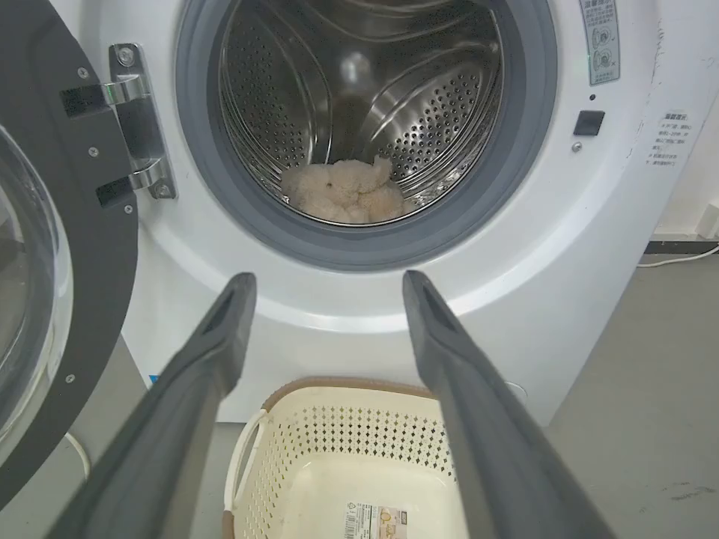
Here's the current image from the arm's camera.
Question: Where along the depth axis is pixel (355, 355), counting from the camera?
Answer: 0.477 metres

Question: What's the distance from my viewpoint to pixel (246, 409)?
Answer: 0.546 metres

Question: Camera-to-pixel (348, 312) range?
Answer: 0.458 metres

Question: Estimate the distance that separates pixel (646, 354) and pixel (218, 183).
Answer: 0.853 metres

